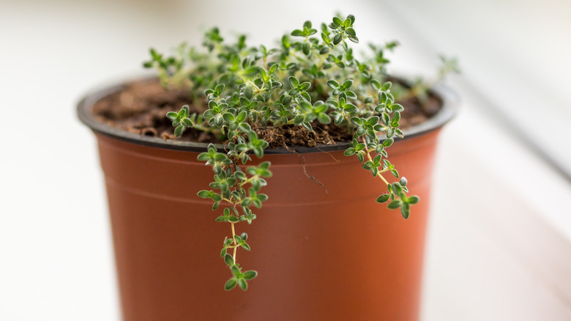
Who's closer to the camera, the surface at (132, 109) or the surface at (365, 256)?
the surface at (365, 256)
Guess how far the black rim of pot at (197, 146) is from the lens.
roughly 224 mm
What's the z-distance of the surface at (192, 225) from the camera?
roughly 236 mm
